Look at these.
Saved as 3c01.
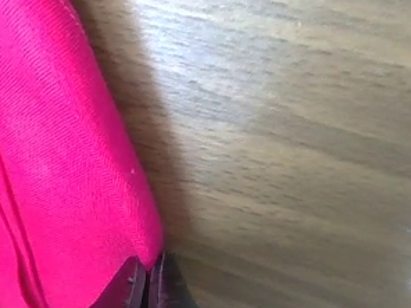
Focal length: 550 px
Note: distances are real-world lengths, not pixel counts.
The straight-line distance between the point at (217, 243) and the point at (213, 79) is 0.043 m.
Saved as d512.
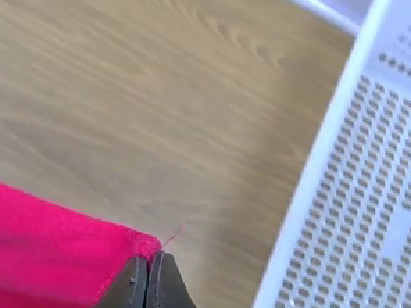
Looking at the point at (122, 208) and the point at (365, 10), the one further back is the point at (365, 10).
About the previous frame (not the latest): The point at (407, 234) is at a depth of 0.120 m.
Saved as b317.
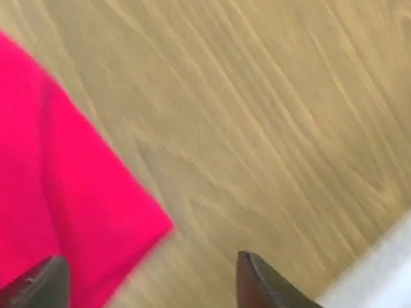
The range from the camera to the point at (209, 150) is 0.287 m.
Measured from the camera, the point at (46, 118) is 0.256 m away.
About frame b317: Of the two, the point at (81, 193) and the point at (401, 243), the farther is the point at (401, 243).
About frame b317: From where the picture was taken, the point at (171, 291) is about 0.268 m away.
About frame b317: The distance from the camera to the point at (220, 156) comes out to 0.289 m.
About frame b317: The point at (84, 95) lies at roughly 0.266 m from the camera.
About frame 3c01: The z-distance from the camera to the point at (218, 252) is 0.141 m.
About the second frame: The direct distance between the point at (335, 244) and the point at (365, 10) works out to 0.228 m.
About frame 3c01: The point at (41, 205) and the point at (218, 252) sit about 0.050 m from each other.
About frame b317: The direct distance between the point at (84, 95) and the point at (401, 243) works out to 0.194 m.
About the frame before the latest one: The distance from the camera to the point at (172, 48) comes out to 0.497 m.
